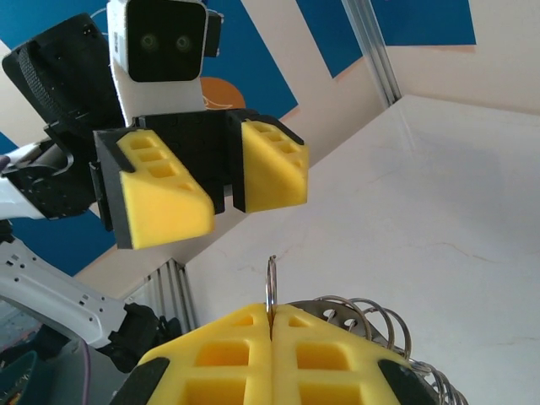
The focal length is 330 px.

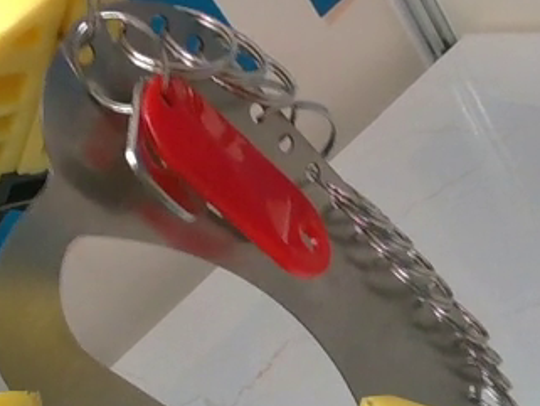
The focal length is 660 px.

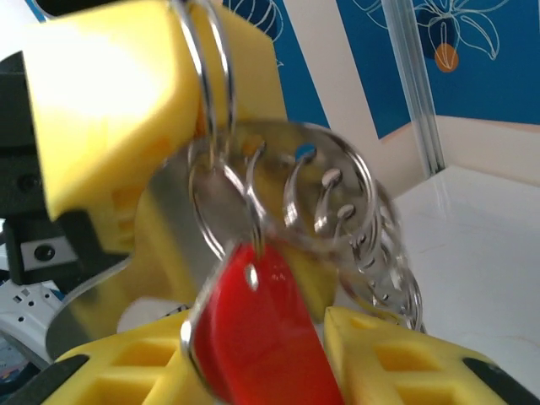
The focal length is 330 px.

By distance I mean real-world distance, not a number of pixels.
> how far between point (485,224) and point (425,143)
approx. 298 mm
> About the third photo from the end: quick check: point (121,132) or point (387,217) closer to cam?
point (121,132)
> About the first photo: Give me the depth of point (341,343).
approx. 70 mm
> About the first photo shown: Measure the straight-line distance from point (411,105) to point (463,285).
approx. 511 mm
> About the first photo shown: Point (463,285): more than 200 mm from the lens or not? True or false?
true
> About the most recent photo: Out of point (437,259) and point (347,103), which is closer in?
point (437,259)
